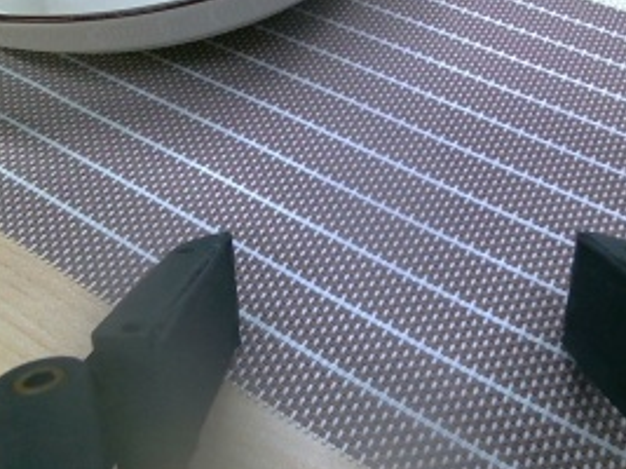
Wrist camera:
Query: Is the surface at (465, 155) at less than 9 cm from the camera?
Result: No
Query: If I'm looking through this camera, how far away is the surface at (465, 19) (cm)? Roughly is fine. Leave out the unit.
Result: 15
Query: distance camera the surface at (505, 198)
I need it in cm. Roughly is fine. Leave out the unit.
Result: 12
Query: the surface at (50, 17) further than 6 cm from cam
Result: Yes
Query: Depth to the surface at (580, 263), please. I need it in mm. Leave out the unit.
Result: 81
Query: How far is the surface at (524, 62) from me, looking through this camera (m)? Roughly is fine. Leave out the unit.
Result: 0.14
